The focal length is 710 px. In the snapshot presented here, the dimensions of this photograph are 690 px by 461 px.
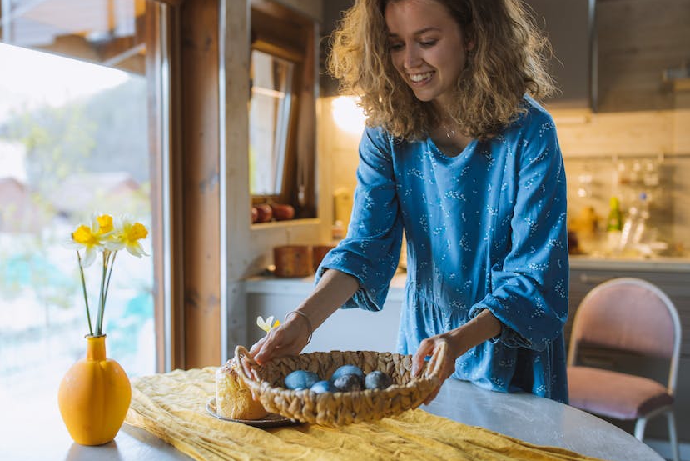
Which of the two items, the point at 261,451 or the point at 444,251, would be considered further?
the point at 444,251

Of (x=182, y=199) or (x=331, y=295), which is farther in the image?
(x=182, y=199)

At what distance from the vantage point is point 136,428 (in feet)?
3.90

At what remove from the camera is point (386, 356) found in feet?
3.88

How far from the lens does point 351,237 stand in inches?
59.9

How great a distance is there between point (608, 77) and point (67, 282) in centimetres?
288

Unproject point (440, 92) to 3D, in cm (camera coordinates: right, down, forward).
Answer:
(19, -27, 141)

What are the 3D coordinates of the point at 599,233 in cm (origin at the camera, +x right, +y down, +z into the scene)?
(135, 1, 379)

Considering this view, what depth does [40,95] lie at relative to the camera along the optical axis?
249cm

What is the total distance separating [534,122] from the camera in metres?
1.36

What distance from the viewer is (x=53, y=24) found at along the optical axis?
95.0 inches

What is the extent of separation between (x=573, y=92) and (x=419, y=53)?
2.25 m

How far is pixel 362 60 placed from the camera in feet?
5.00

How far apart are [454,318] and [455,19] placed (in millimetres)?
598

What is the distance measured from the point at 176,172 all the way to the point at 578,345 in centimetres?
173

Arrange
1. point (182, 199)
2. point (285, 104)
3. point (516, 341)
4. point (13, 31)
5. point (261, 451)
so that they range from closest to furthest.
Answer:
point (261, 451), point (516, 341), point (13, 31), point (182, 199), point (285, 104)

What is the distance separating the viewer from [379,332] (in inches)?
108

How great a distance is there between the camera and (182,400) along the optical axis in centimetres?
131

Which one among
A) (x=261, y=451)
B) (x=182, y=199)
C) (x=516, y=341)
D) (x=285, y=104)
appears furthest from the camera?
(x=285, y=104)

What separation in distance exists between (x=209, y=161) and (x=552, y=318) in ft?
5.80

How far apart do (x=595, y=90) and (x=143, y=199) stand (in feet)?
7.31

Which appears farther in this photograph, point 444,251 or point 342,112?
point 342,112

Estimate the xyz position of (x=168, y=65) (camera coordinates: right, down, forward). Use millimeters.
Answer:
(-665, -621, 2667)
